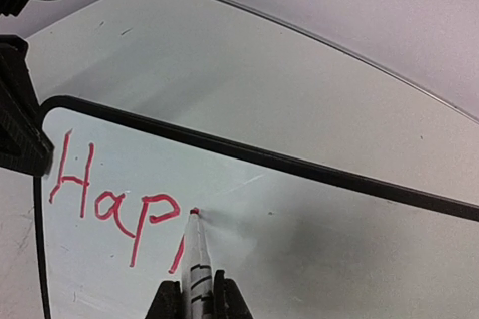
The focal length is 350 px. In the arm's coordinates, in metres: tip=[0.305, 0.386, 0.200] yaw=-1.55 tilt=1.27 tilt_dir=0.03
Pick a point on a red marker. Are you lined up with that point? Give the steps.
Red marker: pixel (197, 256)
Going straight down, the gripper lands: below the picture
Gap right in the picture ~ -0.002 m
Gap up in the picture ~ 0.016 m
Picture right, in the arm's axes = (cos(yaw), sin(yaw)) = (cos(-1.55), sin(-1.55)) = (0.021, -1.000)
Picture up, in the arm's axes = (-sin(yaw), cos(yaw)) = (1.000, 0.021)
Move = gap right * picture right + gap up * picture up = -0.002 * (0.021, -1.000) + 0.016 * (1.000, 0.021) = (0.016, 0.002) m
New position = tip + move = (0.305, 0.386) + (0.016, 0.002) = (0.321, 0.388) m
Length of the move = sqrt(0.016**2 + 0.002**2) = 0.016 m
Lined up (within 0.02 m)? 0.016 < 0.02, so yes
